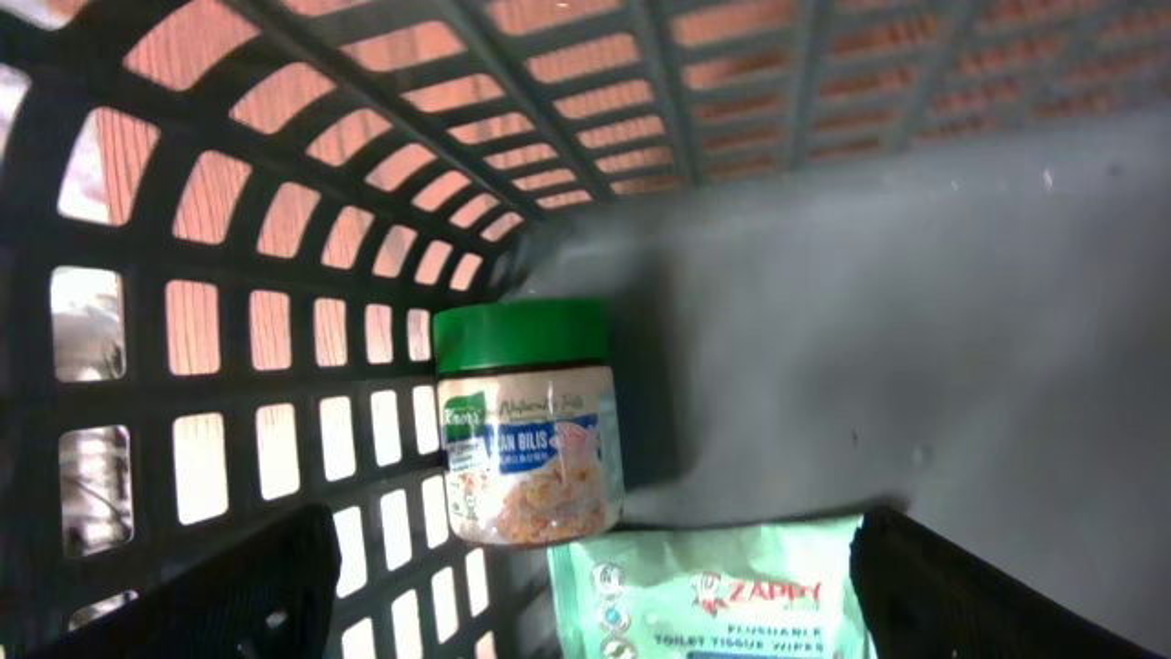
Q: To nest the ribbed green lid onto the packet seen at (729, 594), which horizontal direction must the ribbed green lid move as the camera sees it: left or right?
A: Right.
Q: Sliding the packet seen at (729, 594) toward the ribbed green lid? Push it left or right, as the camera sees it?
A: Left.
